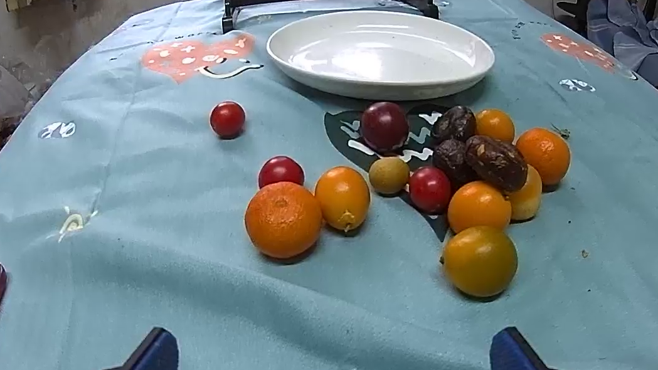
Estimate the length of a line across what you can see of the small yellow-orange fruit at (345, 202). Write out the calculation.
Actual size ≈ 4.1 cm
Opposite edges: (332, 167), (356, 230)
Apparent size = sqrt((356 - 332)^2 + (230 - 167)^2) = 67 px
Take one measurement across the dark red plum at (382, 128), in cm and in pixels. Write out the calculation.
Actual size ≈ 3.8 cm
Opposite edges: (360, 128), (409, 128)
Apparent size = 409 - 360 = 49 px
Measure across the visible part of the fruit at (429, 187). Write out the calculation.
Actual size ≈ 3.0 cm
Opposite edges: (420, 210), (438, 168)
Apparent size = sqrt((438 - 420)^2 + (210 - 168)^2) = 46 px
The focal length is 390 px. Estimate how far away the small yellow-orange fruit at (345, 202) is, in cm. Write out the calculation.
Depth = focal length * actual size / apparent size = 390 * 4.1 / 67 = 23.9 cm
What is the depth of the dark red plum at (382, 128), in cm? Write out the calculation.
Depth = focal length * actual size / apparent size = 390 * 3.8 / 49 = 30.2 cm
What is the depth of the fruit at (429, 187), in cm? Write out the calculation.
Depth = focal length * actual size / apparent size = 390 * 3.0 / 46 = 25.4 cm
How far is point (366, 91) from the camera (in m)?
0.325
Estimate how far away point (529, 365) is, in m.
0.084
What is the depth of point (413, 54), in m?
0.436
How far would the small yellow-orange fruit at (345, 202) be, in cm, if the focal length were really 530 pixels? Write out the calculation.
Depth = focal length * actual size / apparent size = 530 * 4.1 / 67 = 32.4 cm
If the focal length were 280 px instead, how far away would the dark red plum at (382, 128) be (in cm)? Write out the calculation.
Depth = focal length * actual size / apparent size = 280 * 3.8 / 49 = 21.7 cm
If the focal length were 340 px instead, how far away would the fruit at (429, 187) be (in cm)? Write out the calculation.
Depth = focal length * actual size / apparent size = 340 * 3.0 / 46 = 22.2 cm
